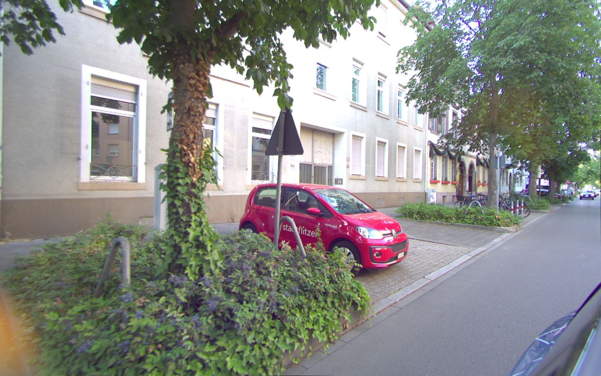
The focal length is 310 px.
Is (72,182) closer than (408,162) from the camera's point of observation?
Yes

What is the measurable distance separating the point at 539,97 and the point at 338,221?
39.8 feet

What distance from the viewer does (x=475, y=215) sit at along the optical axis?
1192 cm

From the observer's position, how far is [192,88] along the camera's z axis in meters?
2.88

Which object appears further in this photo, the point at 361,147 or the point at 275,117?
the point at 361,147

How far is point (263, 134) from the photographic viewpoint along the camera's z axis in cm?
1133

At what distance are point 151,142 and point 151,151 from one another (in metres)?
0.23

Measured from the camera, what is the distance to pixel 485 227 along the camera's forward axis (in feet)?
36.0

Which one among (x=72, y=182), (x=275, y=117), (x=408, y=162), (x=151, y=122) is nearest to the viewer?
(x=72, y=182)

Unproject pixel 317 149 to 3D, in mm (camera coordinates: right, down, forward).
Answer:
(973, -1533, 14289)

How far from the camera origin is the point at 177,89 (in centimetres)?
290

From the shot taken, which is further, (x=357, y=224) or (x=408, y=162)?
(x=408, y=162)

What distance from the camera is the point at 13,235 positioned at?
20.8 feet

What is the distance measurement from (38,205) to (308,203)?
5762 mm

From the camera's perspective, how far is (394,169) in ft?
60.3

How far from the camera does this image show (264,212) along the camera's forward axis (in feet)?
21.1

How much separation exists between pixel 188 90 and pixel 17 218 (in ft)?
19.9

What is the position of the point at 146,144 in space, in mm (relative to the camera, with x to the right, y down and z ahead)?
(-3975, -1028, 8260)

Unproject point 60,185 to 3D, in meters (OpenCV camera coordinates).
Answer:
(-5.27, 0.01, 6.94)

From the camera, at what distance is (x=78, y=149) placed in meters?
7.16

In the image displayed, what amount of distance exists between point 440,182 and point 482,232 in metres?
15.2

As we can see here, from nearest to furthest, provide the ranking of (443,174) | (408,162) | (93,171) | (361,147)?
1. (93,171)
2. (361,147)
3. (408,162)
4. (443,174)

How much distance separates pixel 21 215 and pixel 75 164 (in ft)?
4.66
